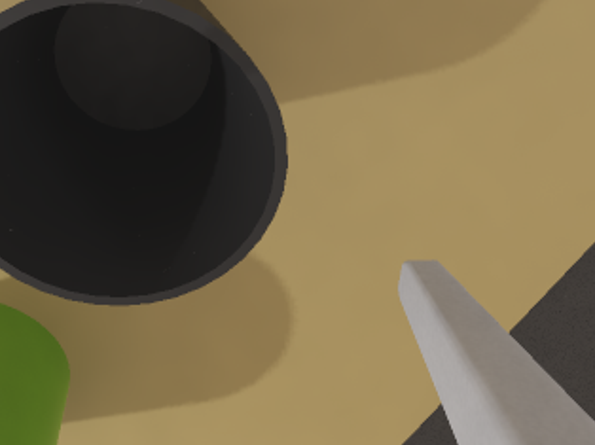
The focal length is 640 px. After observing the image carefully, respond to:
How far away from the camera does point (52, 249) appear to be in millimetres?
168

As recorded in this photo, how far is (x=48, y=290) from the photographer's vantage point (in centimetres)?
16.1

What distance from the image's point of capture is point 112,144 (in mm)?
212

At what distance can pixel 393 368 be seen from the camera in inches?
12.32

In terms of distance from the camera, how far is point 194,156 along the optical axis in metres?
0.201

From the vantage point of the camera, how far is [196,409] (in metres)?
0.312

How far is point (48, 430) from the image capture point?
247mm

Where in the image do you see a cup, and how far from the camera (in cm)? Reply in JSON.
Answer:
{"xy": [108, 141], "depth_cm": 21.2}
